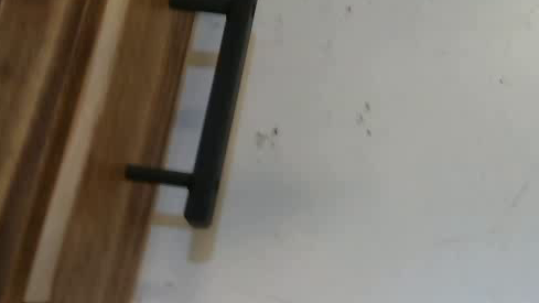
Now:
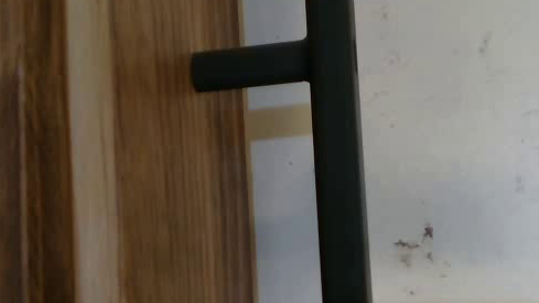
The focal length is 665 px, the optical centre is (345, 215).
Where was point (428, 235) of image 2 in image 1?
[274, 132]
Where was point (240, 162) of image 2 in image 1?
[179, 68]
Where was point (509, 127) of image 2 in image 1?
[330, 87]
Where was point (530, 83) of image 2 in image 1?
[346, 68]
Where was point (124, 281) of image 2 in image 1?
[117, 50]
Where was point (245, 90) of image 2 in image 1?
[191, 38]
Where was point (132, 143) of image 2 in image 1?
[136, 1]
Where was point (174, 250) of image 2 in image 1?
[139, 63]
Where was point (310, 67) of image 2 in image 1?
[229, 8]
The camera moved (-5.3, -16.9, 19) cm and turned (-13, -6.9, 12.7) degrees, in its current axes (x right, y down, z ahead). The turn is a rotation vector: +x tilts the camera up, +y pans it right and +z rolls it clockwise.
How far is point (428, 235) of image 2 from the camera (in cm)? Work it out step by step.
In image 1: (274, 132)
Lens distortion: small
Without the rotation = (274, 132) rotated by (13, 6.9, -12.7) degrees = (318, -16)
Parallax in y = -16 - 235 = -251 px
Pixels from centre = -16 - 215 = -231 px
Depth = (focal length · move down - pixels from centre · move ahead) / parallax = (665 · (-16.9) - (-231) · 19) / (-251) = (-11238.5 - (-4389)) / (-251) = -6849.5 / (-251) = 27.3 cm
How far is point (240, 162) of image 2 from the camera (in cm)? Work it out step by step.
In image 1: (179, 68)
Lens distortion: small
Without the rotation = (179, 68) rotated by (13, 6.9, -12.7) degrees = (206, -59)
Parallax in y = -59 - 162 = -221 px
Pixels from centre = -59 - 215 = -274 px
Depth = (focal length · move down - pixels from centre · move ahead) / parallax = (665 · (-16.9) - (-274) · 19) / (-221) = (-11238.5 - (-5206)) / (-221) = -6032.5 / (-221) = 27.3 cm
